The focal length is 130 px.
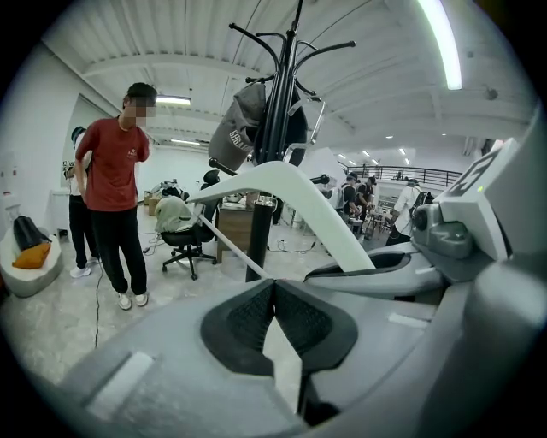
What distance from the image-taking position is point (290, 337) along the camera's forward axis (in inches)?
3.18

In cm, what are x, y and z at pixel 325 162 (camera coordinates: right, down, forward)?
(183.1, -198.6, 421.2)

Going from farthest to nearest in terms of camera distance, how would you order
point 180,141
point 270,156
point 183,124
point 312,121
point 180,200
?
point 180,141 > point 183,124 > point 312,121 > point 180,200 > point 270,156

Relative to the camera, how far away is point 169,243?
1.143 m

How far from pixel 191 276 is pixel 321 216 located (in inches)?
63.44

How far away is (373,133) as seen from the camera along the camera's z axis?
2.360 m

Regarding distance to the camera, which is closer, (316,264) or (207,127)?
(316,264)

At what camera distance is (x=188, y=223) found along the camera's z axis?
1.327 metres

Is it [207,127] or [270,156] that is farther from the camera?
[207,127]

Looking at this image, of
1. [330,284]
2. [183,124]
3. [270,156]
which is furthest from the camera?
[183,124]

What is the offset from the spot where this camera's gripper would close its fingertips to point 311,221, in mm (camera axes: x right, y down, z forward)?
(27, -50, 6)

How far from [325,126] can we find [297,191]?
3739mm

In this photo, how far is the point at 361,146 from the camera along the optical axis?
3172 millimetres

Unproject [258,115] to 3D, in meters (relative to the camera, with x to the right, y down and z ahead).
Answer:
(-0.041, -0.278, 0.294)

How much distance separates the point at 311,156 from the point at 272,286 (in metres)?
4.852

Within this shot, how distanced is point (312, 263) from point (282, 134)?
7.055ft

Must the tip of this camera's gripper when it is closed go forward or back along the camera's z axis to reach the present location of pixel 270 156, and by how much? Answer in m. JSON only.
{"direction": "forward", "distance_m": 0.192}

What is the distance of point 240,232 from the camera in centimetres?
166.7

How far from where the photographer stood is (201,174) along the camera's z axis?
4.439 metres

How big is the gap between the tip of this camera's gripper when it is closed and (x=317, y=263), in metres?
2.272

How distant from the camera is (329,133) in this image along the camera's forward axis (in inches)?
119.38

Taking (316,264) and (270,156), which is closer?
(270,156)

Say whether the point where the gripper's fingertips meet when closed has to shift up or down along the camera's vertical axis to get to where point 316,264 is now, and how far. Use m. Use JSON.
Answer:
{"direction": "down", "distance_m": 0.741}

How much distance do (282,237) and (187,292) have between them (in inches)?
92.54

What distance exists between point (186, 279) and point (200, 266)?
0.963 ft

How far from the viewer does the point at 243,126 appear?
0.274 metres

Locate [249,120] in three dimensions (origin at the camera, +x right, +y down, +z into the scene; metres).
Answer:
(-0.063, -0.261, 0.294)
